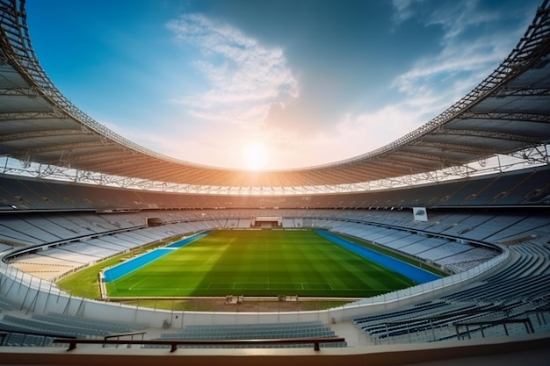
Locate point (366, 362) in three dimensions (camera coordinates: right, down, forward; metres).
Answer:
(1.05, 2.06, 2.80)

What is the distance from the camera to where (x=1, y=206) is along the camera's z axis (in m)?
25.5

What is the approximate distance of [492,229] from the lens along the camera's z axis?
2678 cm

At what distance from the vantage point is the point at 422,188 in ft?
143

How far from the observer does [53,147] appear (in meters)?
25.4

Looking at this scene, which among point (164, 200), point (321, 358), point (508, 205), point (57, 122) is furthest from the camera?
point (164, 200)

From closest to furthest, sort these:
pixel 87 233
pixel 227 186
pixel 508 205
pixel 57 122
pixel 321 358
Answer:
pixel 321 358 < pixel 57 122 < pixel 508 205 < pixel 87 233 < pixel 227 186

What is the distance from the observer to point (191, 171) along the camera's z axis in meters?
47.4

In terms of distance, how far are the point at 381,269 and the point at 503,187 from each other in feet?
65.5

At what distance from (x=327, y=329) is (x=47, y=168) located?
3805cm

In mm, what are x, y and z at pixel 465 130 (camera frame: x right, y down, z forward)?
(16601, -4601, 21359)

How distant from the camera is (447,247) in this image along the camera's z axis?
27.5 metres

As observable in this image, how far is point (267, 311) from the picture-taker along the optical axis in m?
15.6

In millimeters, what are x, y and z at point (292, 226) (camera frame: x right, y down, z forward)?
(4445, 11170, 63500)

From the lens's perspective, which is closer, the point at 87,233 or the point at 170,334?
the point at 170,334

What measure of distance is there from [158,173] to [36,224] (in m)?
18.8

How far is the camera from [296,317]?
12.6 metres

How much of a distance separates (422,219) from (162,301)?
112 ft

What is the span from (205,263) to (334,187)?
45.6 meters

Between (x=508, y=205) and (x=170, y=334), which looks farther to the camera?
(x=508, y=205)

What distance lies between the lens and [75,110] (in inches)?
744

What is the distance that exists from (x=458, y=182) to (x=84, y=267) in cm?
4861

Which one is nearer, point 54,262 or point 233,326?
point 233,326
